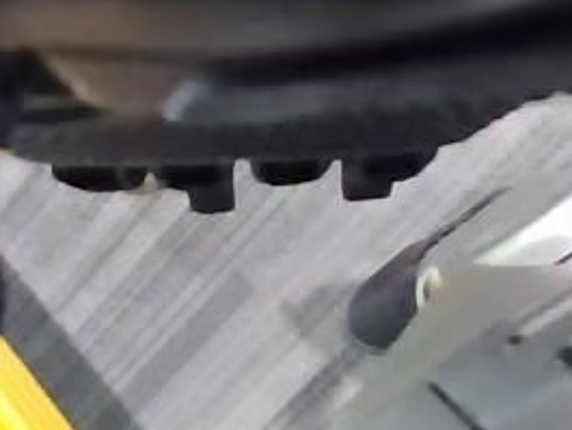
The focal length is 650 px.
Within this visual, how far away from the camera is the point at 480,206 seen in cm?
64.9

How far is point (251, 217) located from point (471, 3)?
638mm

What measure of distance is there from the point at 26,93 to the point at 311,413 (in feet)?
2.092

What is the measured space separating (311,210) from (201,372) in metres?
0.202

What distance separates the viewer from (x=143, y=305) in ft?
2.295

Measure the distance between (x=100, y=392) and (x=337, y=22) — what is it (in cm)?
71.2

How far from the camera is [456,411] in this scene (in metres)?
0.106

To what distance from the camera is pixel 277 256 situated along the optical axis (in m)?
0.678

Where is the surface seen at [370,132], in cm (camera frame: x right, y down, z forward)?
(0.8, -0.8, 7.0)

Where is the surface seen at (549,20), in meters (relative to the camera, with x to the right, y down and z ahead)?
(0.019, -0.014, 0.055)

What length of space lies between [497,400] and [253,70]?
7.2cm

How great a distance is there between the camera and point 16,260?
73.6 centimetres

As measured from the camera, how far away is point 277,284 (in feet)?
2.213

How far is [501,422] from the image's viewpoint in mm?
99

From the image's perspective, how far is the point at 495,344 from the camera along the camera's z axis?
0.397ft

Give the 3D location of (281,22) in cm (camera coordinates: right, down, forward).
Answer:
(0.0, -1.3, 5.0)

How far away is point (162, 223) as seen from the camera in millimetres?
706
